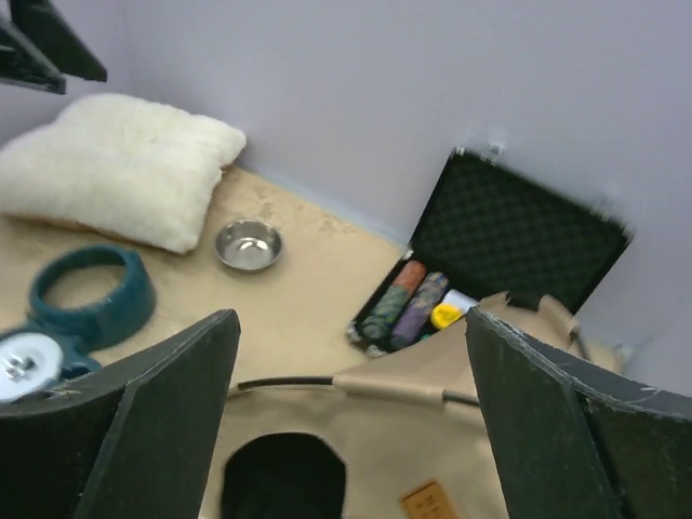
depth check: pixel (215, 62) beyond pixel (77, 345)? Reply YES or NO. Answer: YES
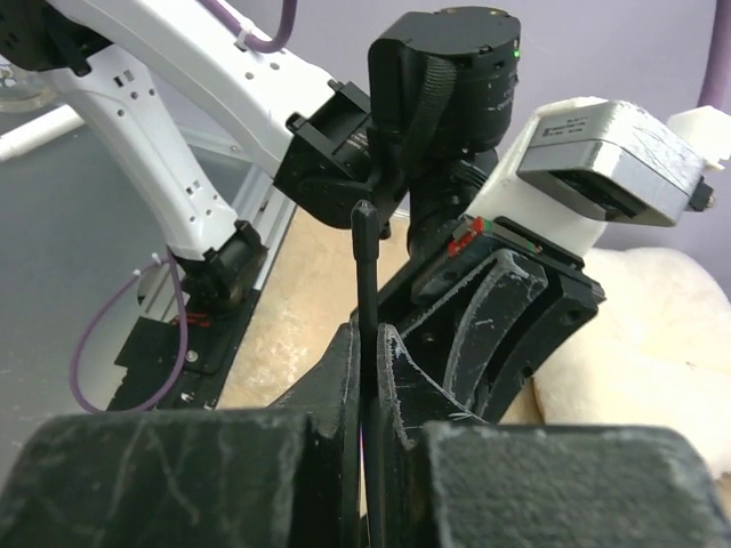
depth check: pixel (693, 73) beyond pixel (535, 208)? Reply YES or NO. Answer: YES
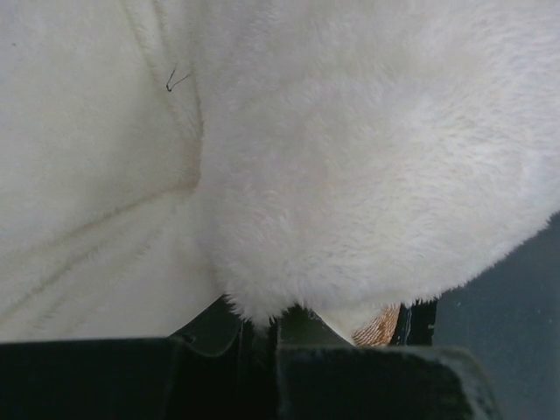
depth check: pixel (471, 284) beyond pixel (226, 349)? Reply YES or NO. Answer: YES
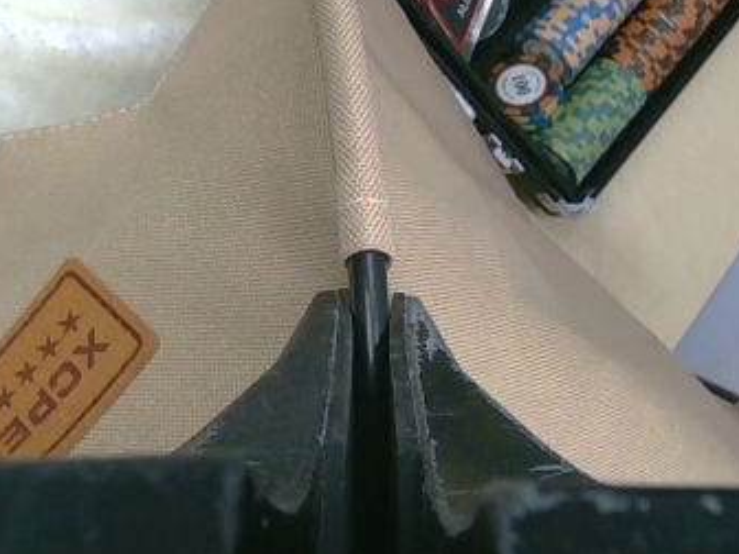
depth check: pixel (608, 227) beyond pixel (478, 240)? Reply YES or NO. Answer: YES
